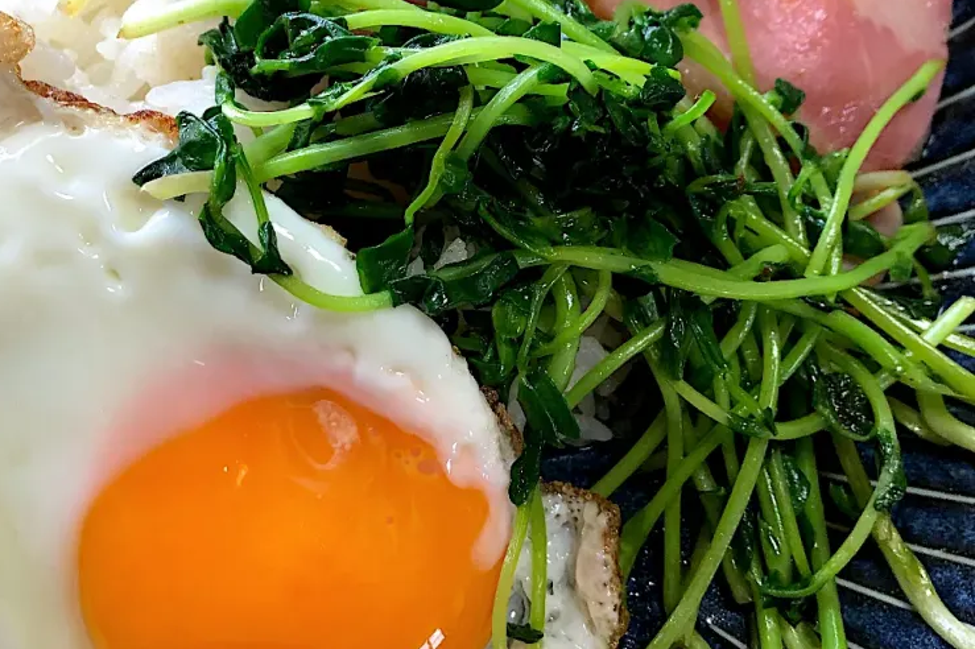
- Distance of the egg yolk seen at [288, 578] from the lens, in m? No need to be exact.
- 0.15 meters
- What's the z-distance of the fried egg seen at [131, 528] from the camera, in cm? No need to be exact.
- 15 centimeters
